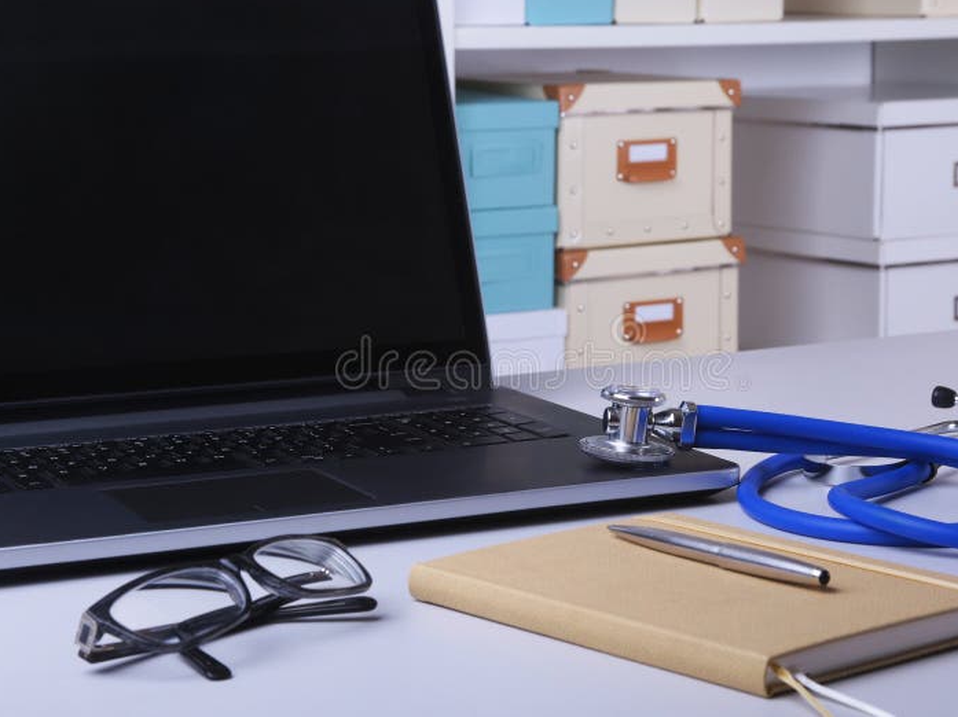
> Need depth of the tan notebook cover at (698,600) from the camera.
A. 0.67 m
B. 1.00 m
B.
> I need to know: is the eyeglass lens at (180,606) over 0.5 m from the camera?
A. No
B. Yes
B.
> From where this photo was taken, how far away is the silver pen at (726,555)?
A. 0.74 m
B. 1.04 m
B.
> Would you say the white archive box at (902,160) is behind the eyeglasses at (223,602), depth-wise, from the camera's view?
A. No
B. Yes
B.
> What distance is pixel (128,35) from the camera at?
A. 0.94 m
B. 1.94 m
C. 1.35 m
C.
> what is distance of pixel (500,24) to the camera
A. 4.76 m
B. 1.32 m
C. 2.51 m
D. 0.70 m
C.
> Camera distance of pixel (282,404)?
A. 1.35 m
B. 2.93 m
A.
